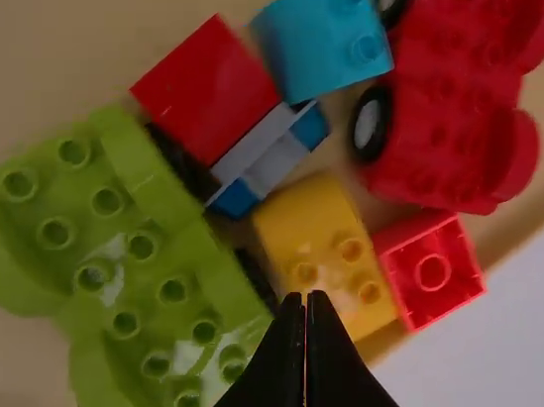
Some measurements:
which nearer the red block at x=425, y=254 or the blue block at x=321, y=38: blue block
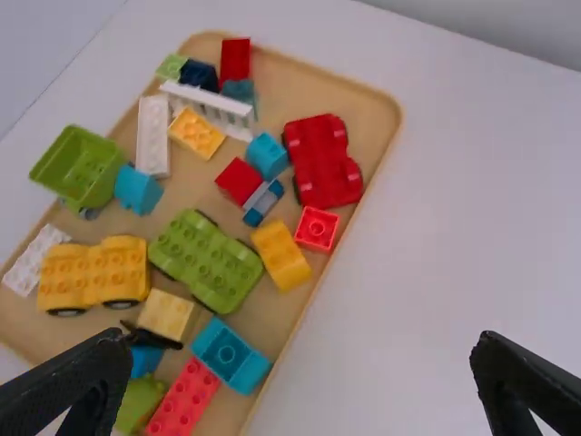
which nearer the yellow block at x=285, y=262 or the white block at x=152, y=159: yellow block
